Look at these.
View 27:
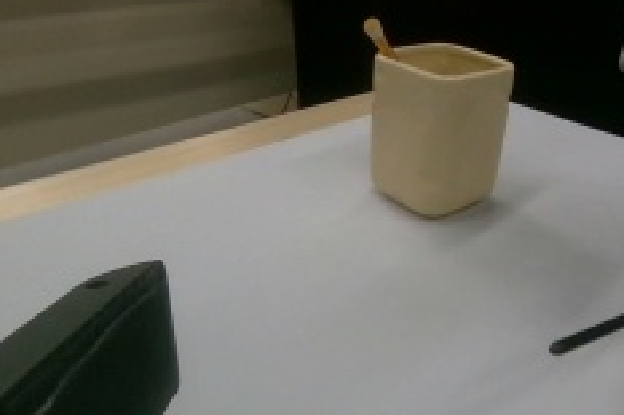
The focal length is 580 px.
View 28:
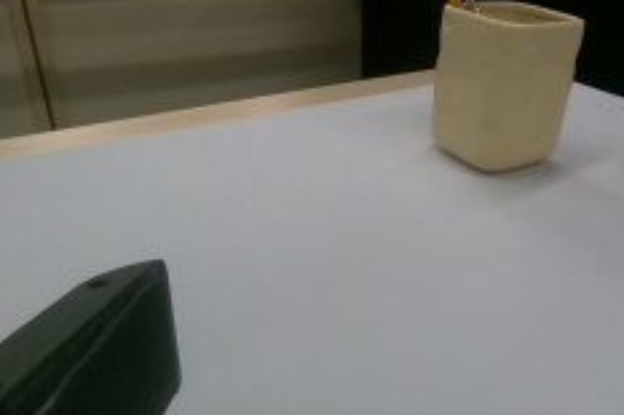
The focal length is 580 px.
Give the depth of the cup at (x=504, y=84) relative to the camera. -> 0.399 m.
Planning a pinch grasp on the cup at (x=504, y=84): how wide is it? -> 0.099 m.
